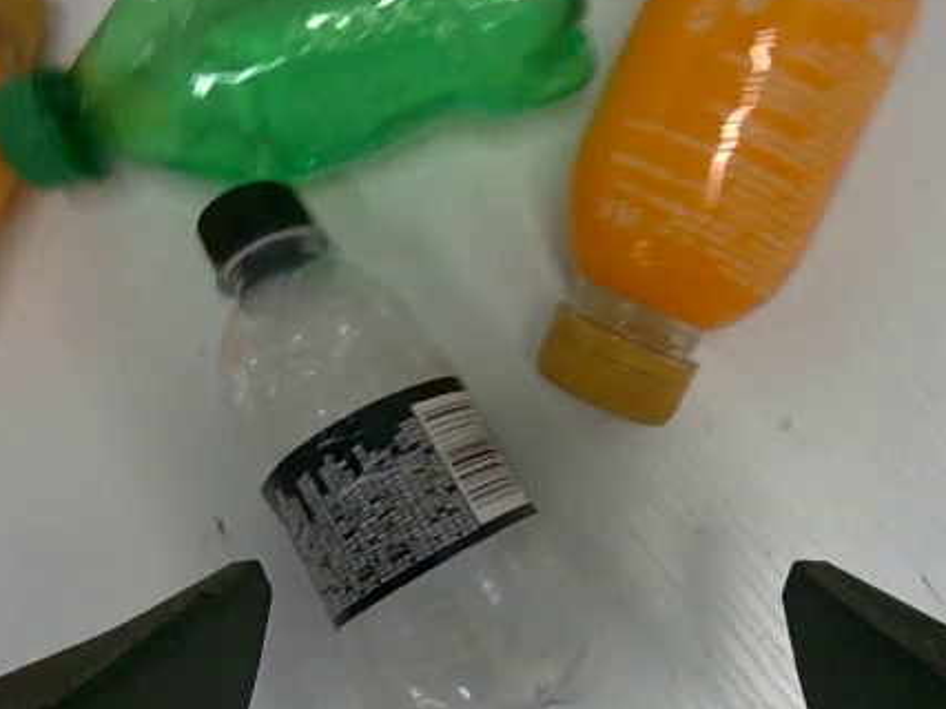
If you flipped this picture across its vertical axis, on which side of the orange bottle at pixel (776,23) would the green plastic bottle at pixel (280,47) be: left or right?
right

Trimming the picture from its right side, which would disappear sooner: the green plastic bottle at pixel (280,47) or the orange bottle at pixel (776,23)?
the orange bottle

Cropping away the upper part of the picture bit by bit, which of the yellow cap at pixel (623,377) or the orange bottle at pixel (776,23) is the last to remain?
the yellow cap

